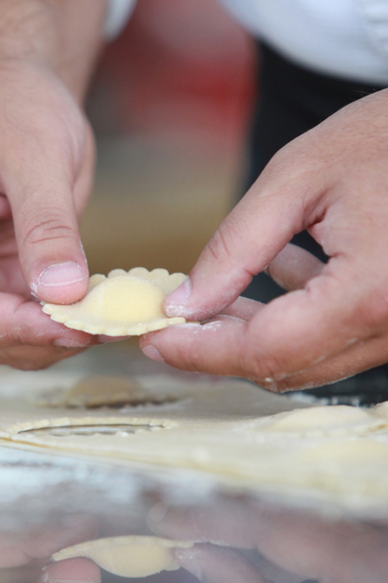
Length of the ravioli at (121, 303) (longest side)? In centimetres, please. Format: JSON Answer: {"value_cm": 5.7}
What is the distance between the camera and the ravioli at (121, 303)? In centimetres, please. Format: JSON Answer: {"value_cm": 39.1}
